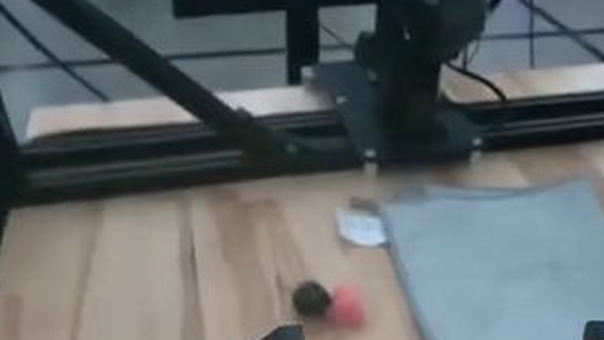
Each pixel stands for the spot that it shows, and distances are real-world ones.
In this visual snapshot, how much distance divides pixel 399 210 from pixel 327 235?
0.07 metres

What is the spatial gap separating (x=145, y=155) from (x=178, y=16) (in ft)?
1.16

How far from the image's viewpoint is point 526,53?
9.807ft

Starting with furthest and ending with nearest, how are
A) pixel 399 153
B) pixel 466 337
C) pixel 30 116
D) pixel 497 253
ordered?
pixel 30 116, pixel 399 153, pixel 497 253, pixel 466 337

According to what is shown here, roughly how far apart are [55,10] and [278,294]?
0.26m

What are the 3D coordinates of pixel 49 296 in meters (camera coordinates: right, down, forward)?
(-0.177, 0.091, 0.470)

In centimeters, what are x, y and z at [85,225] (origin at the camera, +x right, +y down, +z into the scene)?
(-17.3, 4.6, 53.8)

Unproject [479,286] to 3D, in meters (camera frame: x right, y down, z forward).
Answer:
(0.131, 0.085, 0.452)

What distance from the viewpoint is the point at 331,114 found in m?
0.66

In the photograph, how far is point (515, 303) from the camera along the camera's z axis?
1.433 ft

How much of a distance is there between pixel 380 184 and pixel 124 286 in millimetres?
236

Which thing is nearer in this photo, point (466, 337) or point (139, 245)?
point (466, 337)

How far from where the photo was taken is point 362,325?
17.13 inches

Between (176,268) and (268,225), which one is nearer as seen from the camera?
(176,268)

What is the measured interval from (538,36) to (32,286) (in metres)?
3.14

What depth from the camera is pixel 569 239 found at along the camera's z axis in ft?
1.62

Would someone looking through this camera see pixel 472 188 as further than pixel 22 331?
Yes

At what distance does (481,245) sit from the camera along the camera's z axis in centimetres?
49.3

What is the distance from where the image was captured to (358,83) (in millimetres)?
691

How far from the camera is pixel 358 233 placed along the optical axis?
1.699 feet

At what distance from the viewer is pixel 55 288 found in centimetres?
47.6

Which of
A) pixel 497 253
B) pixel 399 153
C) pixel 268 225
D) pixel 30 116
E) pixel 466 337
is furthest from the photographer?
pixel 30 116

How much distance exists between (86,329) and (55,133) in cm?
24.8
